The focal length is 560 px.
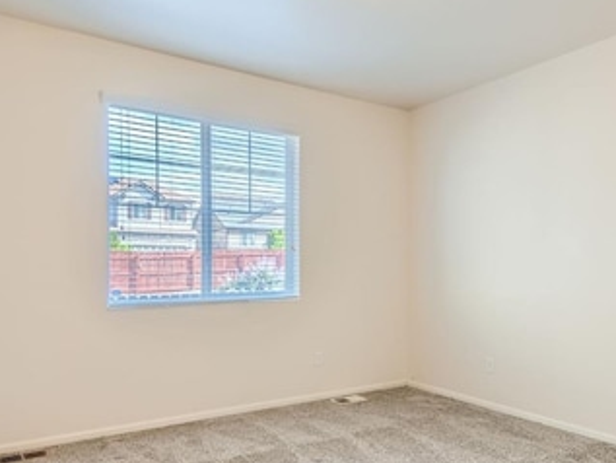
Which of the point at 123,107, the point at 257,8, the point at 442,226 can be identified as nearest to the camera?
the point at 257,8

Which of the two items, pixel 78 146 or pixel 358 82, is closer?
pixel 78 146

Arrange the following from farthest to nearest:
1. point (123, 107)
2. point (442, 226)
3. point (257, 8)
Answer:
1. point (442, 226)
2. point (123, 107)
3. point (257, 8)

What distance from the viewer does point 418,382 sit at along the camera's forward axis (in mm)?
4861

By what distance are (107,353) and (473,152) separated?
304cm

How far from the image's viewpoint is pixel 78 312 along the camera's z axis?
3636 millimetres

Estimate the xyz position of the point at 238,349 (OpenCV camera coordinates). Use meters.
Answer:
(-0.50, 0.88, 4.18)

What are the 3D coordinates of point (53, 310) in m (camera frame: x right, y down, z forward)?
(-1.53, 0.49, 3.56)

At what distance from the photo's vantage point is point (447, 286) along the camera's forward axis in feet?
15.1

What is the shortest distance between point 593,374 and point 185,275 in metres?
2.85

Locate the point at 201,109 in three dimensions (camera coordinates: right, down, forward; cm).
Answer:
(-73, -85, 413)

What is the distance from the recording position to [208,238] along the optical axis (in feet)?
13.6

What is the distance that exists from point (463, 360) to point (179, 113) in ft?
9.40

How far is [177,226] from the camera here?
13.2ft

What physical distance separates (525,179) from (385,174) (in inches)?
54.1

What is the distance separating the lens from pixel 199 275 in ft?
13.4

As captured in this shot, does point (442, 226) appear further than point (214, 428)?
Yes

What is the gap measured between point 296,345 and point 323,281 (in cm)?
57

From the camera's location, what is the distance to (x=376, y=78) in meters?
4.31

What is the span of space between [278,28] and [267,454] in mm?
2536

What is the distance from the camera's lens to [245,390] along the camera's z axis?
4186mm

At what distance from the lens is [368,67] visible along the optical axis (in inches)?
160

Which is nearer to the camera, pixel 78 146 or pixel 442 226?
pixel 78 146
